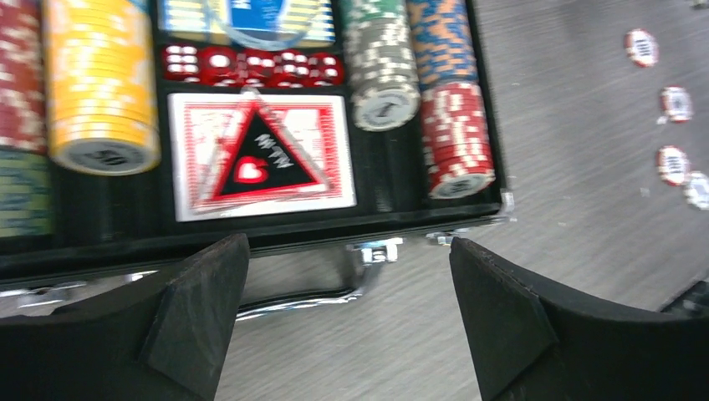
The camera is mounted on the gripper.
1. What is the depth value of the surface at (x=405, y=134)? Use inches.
about 9.3 in
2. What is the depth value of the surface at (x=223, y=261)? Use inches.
about 4.8 in
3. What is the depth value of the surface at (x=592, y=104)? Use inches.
about 12.7 in
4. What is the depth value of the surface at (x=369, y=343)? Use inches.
about 8.8 in
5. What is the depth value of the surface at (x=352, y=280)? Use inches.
about 8.8 in
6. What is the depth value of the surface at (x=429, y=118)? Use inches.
about 8.6 in
